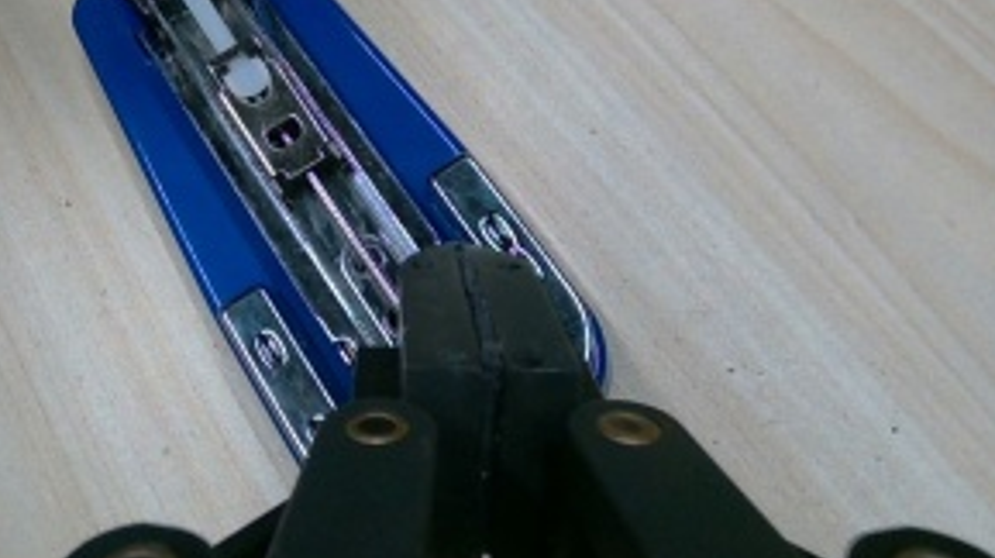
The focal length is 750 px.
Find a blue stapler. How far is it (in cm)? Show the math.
Pixel: (311, 173)
Opposite edges: (161, 196), (389, 68)
Size in pixels = √((389 - 161)² + (196 - 68)²) = 261 px
True size ≈ 5.0 cm
Distance from the camera = focal length · true size / size in pixels = 750 · 5.0 / 261 = 14.4 cm
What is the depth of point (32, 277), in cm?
15.3
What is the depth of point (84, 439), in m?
0.141
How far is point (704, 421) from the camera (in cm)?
13.1
